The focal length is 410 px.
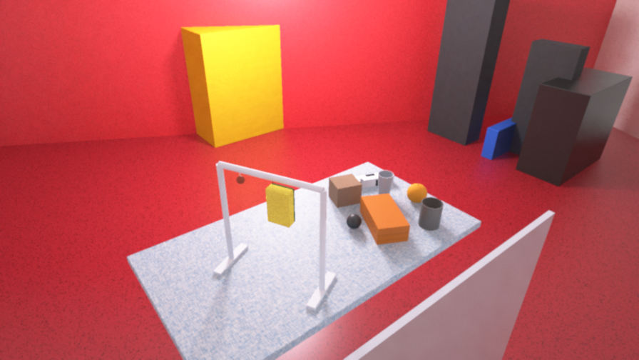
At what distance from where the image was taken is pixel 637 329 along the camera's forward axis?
1949 mm

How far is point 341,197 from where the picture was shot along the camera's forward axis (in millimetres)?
1632

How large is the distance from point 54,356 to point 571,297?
2521 millimetres

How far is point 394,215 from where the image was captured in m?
1.49

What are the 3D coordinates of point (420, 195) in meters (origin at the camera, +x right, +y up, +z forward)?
(0.408, -0.062, 1.641)

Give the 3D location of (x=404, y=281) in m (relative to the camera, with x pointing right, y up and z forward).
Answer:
(0.466, -0.552, 2.218)

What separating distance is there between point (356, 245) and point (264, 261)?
330 mm

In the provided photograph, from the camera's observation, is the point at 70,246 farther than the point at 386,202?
Yes

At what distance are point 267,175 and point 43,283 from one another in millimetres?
1795

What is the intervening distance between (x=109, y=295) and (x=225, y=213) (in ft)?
4.14

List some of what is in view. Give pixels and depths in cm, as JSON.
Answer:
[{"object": "cup", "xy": [384, 181], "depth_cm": 166.5}, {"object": "ball", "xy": [354, 221], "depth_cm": 149.4}, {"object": "box", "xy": [344, 190], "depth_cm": 161.9}, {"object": "sponge", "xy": [280, 205], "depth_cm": 111.0}]

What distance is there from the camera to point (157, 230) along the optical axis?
2.59m

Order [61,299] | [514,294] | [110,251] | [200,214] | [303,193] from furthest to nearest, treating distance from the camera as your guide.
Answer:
[200,214] > [110,251] > [61,299] > [303,193] > [514,294]

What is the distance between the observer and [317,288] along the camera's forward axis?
4.084 feet

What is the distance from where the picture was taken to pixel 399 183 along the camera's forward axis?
5.993ft

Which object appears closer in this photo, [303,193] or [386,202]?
[386,202]

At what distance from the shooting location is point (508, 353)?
1827 millimetres

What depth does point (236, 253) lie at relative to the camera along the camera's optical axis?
1382mm
